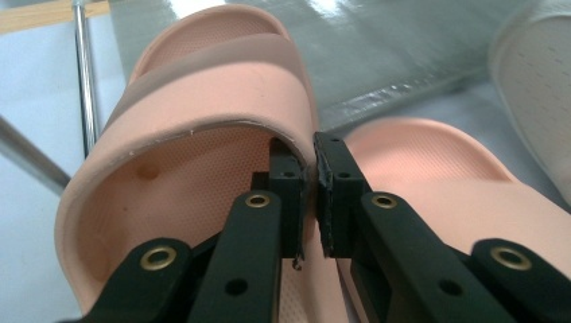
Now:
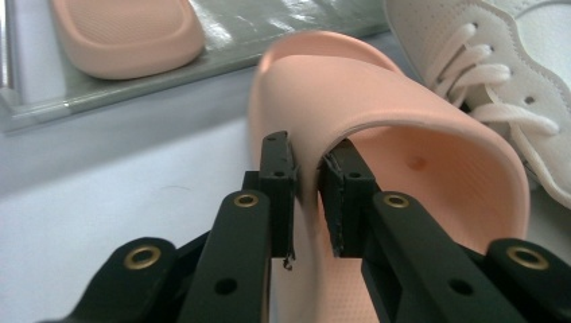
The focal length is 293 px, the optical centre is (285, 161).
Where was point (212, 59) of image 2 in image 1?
hidden
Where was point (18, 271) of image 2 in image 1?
out of view
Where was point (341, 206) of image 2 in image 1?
on the gripper
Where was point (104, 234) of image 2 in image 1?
out of view
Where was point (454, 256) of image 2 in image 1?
on the gripper
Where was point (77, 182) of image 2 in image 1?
hidden
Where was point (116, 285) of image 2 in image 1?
on the gripper
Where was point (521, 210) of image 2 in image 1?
out of view
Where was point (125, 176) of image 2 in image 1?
hidden
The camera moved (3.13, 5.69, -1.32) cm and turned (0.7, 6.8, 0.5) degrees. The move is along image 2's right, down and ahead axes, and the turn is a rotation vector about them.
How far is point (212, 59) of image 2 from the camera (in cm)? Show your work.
In image 1: hidden, so can't triangulate
Estimated depth ≈ 21.1 cm
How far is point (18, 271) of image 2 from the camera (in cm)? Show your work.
In image 1: out of view, so can't triangulate
Estimated depth ≈ 12.9 cm
